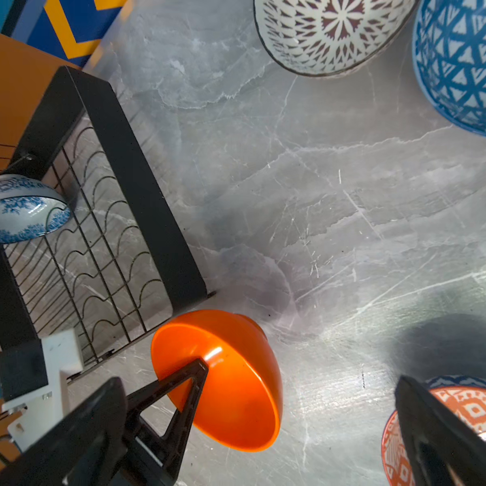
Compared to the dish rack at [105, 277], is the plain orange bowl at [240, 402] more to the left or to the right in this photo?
right
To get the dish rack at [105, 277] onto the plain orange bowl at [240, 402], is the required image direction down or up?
down
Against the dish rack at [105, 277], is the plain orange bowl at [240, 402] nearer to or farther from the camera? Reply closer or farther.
closer
